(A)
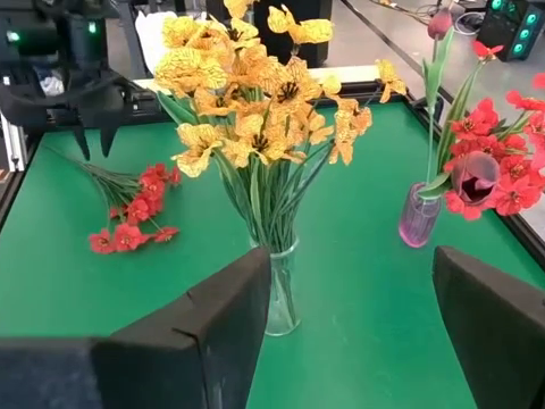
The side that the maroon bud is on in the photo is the right.
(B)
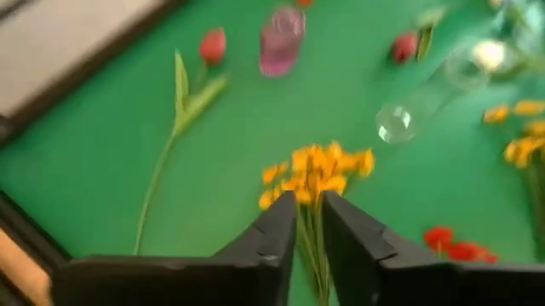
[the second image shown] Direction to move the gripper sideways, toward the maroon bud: right.
